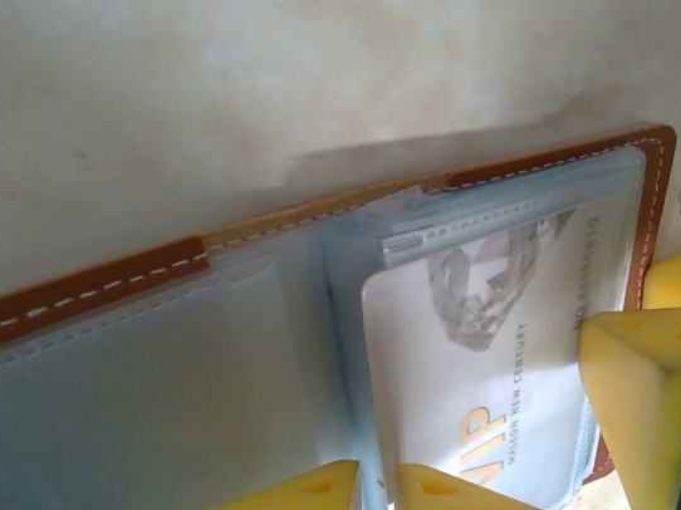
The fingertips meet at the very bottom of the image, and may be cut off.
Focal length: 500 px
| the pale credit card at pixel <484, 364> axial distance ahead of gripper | 0.010 m |
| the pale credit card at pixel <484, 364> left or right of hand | right |
